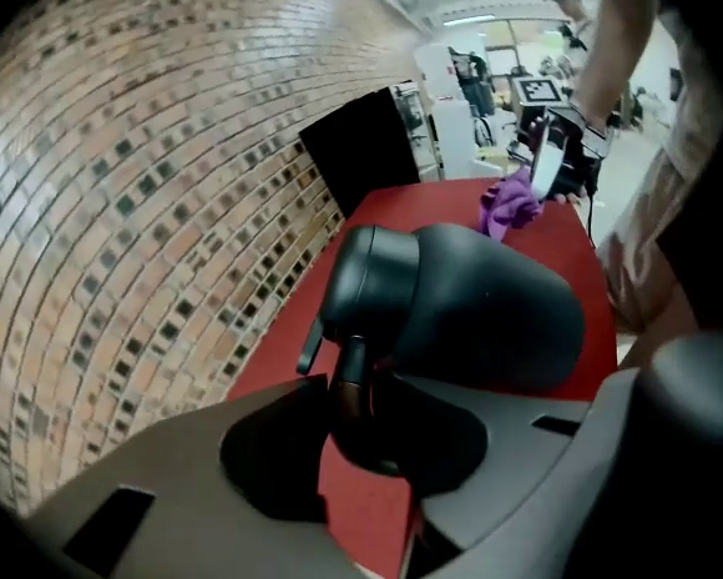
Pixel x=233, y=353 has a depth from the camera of 21.8 inches.
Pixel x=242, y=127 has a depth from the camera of 16.5 inches.
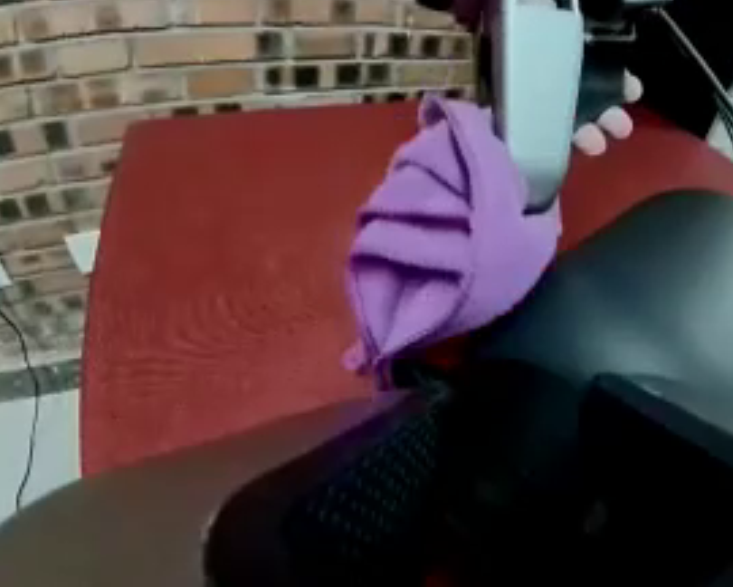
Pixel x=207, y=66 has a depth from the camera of 24.4 inches.
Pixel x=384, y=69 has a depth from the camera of 27.8 inches.
